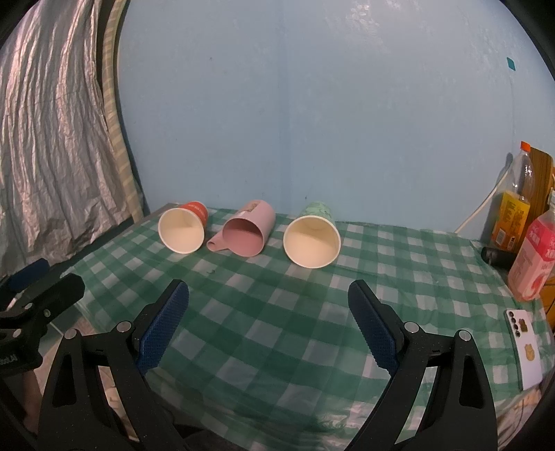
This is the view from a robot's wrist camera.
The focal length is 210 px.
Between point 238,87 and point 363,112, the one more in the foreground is point 363,112.
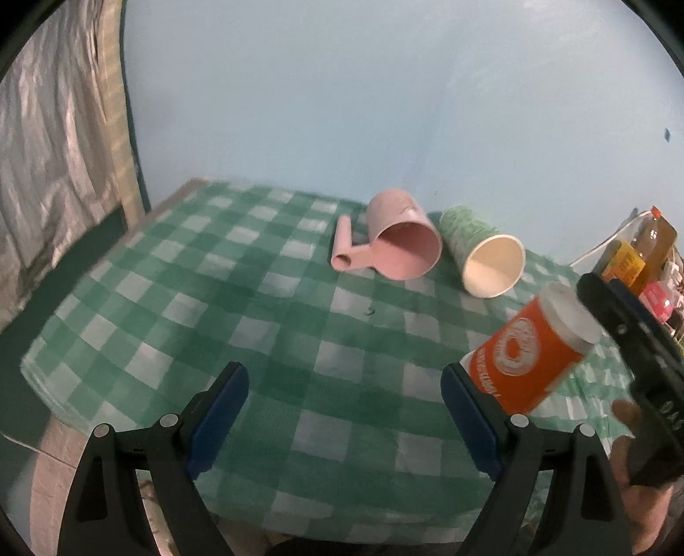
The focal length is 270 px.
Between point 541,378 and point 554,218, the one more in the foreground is point 541,378.
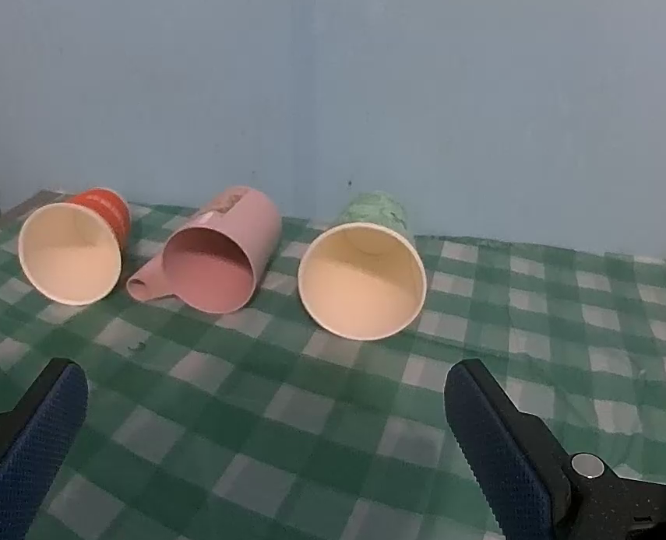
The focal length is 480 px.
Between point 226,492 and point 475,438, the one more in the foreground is point 475,438.
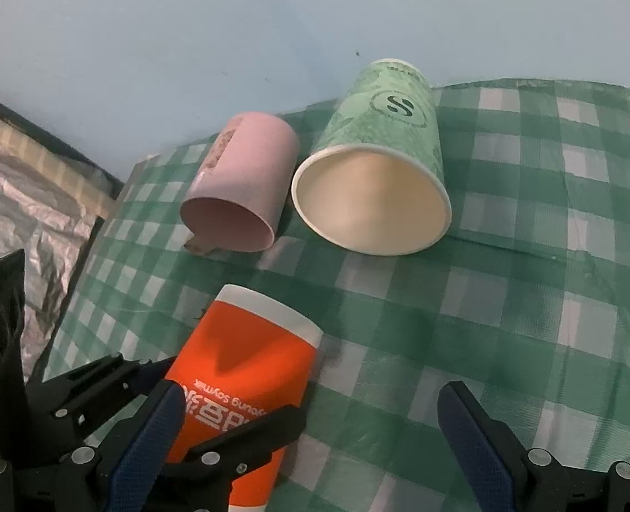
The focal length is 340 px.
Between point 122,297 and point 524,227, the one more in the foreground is point 524,227.
